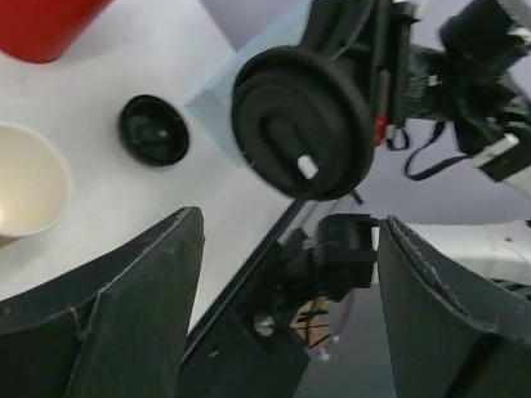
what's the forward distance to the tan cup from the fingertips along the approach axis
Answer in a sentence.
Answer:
Along the tool axis, the tan cup sits beyond the tool tip by 160 mm.
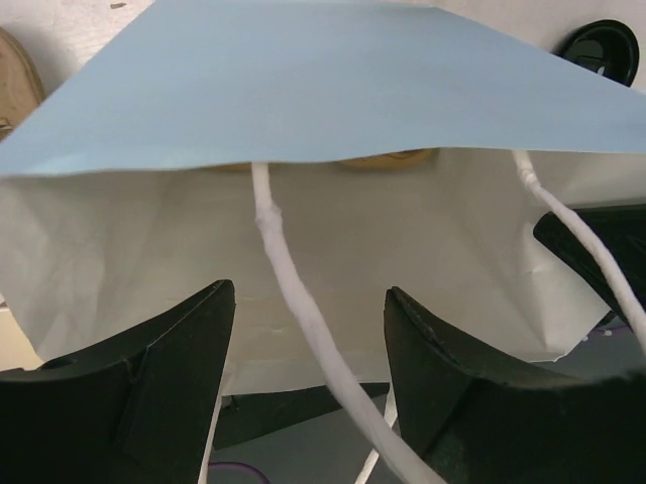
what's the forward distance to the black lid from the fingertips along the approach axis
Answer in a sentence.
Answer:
Along the tool axis, the black lid sits beyond the tool tip by 331 mm.
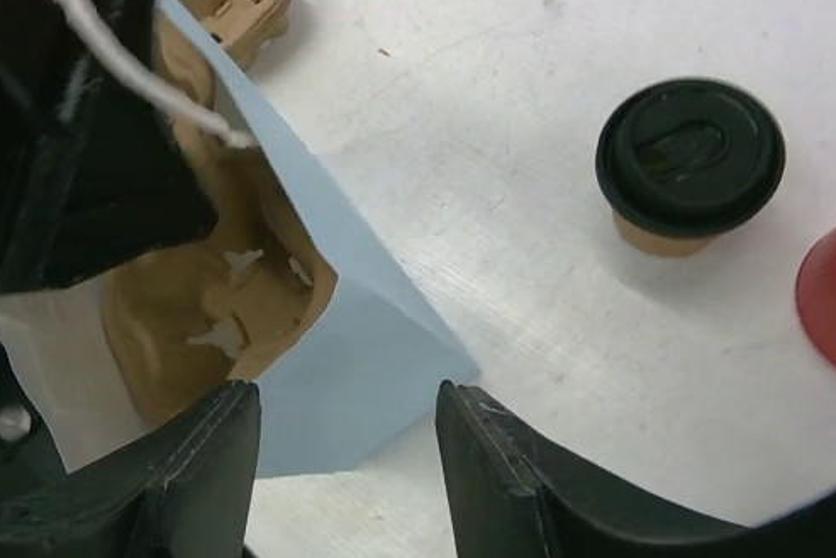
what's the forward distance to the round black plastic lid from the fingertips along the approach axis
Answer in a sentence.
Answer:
Along the tool axis, the round black plastic lid sits beyond the tool tip by 180 mm.
